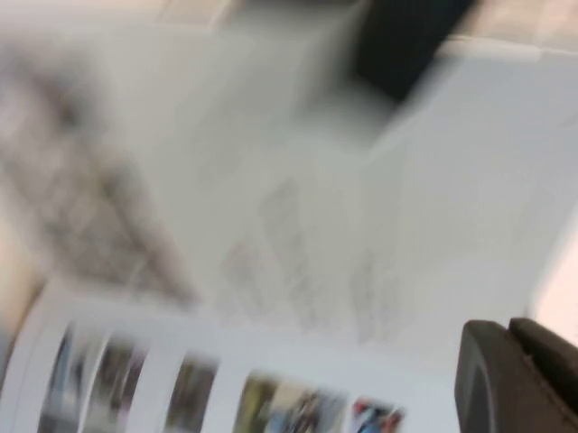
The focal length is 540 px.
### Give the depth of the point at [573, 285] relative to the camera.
It's 12.8 in away.

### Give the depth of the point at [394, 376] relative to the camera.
It's 12.7 in away.

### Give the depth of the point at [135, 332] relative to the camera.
It's 14.5 in away.

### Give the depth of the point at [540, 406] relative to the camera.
It's 3.1 in away.

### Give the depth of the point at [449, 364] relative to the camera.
It's 12.2 in away.

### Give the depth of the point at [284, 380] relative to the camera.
It's 13.2 in away.

